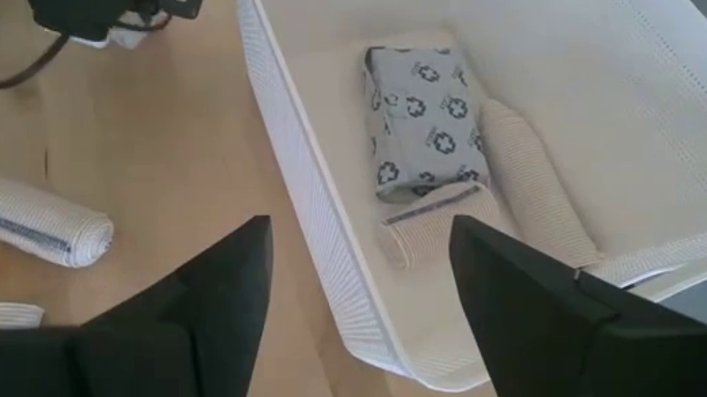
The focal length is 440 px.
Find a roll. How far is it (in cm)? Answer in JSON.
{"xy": [14, 213], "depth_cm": 35.3}
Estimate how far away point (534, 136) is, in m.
0.45
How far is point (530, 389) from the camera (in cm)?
7.7
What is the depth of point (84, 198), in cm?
40.9
